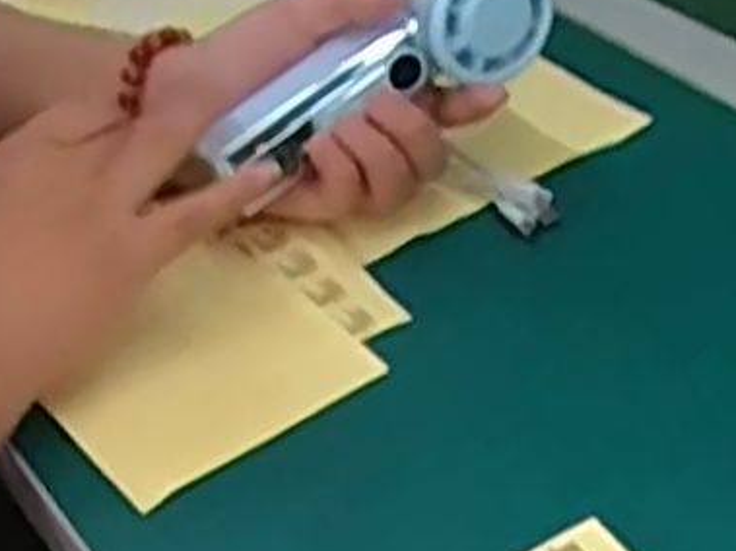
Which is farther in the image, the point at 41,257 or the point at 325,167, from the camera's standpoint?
the point at 325,167

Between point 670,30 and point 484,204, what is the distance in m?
0.158

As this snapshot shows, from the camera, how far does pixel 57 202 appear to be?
500mm

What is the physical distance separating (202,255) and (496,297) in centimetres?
12.0

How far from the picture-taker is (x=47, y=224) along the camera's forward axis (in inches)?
19.63

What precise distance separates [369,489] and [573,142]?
0.201 meters

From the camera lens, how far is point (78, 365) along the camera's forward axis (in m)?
0.520

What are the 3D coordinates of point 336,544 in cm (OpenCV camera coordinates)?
(-1.0, 8.9, 48.3)

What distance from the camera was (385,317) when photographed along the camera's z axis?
21.74 inches

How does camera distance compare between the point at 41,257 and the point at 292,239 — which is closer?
the point at 41,257

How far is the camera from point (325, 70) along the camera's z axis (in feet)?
1.879

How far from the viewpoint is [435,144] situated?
57.9cm

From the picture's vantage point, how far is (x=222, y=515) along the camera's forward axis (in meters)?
0.484

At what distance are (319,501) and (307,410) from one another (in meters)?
0.036

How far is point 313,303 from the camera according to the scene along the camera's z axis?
0.558 meters

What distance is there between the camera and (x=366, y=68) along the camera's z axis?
57.3 cm

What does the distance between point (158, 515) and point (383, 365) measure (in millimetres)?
101

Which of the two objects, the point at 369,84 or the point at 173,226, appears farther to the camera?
the point at 369,84

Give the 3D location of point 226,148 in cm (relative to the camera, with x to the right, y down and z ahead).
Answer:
(-5.4, -4.8, 55.2)

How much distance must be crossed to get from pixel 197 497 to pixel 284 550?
0.035 m

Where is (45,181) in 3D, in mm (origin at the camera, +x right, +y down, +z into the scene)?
(-111, -32, 501)
